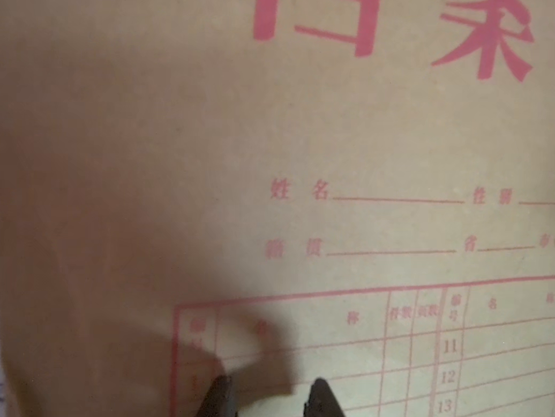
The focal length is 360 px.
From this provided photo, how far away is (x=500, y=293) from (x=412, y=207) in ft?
0.17

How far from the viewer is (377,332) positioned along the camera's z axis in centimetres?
11.1

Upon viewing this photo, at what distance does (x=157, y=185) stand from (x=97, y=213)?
0.043 ft

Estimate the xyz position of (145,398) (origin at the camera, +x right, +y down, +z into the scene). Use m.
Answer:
(-0.032, 0.043, 0.090)

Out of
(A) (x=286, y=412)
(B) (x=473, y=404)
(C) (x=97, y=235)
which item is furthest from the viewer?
(B) (x=473, y=404)

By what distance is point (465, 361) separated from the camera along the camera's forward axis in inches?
5.04

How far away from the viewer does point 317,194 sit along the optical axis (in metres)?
0.09

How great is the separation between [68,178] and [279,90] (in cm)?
4.9

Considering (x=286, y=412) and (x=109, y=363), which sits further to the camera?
(x=286, y=412)

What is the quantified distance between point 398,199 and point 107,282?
0.253 ft

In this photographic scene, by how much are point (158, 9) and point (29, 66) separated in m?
0.03

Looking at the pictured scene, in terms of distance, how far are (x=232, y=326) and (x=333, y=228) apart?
0.116ft

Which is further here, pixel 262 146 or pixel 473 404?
pixel 473 404

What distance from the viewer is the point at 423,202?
0.10 m

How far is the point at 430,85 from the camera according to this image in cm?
9.7

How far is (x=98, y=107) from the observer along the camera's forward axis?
0.239ft

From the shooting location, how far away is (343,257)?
0.10m

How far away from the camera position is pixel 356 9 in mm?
86

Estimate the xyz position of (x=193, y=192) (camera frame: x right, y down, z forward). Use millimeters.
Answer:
(-19, -4, 83)

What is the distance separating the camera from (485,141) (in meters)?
0.11

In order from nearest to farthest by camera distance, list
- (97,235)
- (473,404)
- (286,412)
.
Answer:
1. (97,235)
2. (286,412)
3. (473,404)

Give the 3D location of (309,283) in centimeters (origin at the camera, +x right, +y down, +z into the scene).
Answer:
(0.8, 1.9, 9.8)
